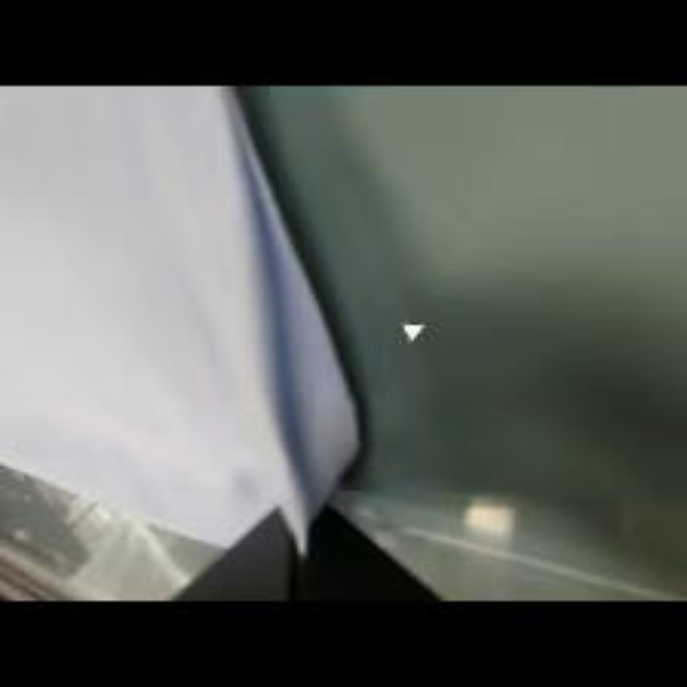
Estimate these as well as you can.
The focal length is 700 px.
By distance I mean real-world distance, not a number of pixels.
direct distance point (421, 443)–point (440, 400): 1.4 cm.
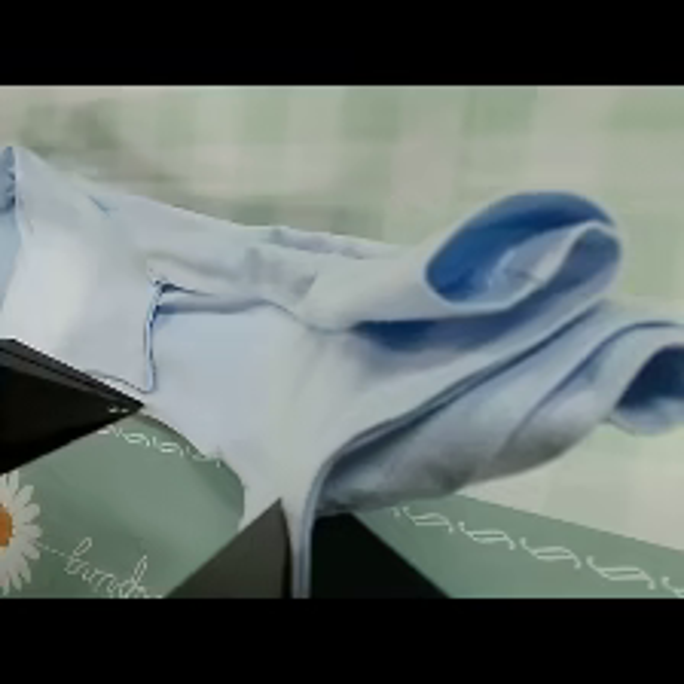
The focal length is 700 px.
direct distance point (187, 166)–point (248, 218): 6.5 cm.
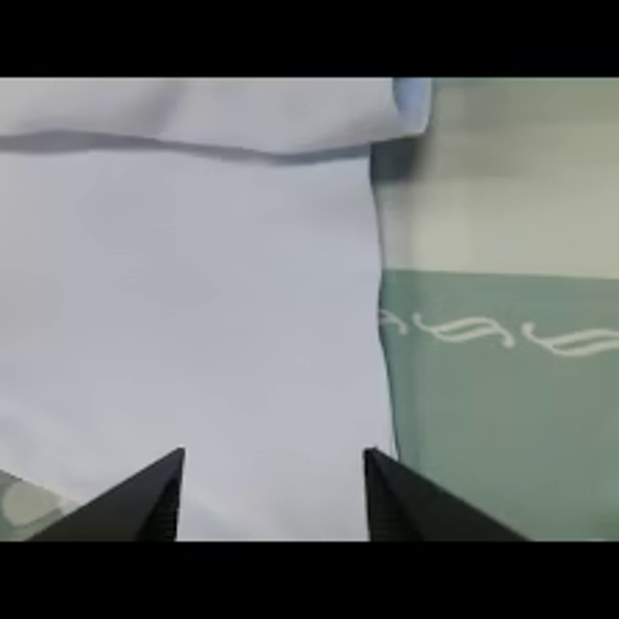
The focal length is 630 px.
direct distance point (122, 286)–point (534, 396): 18.2 cm.
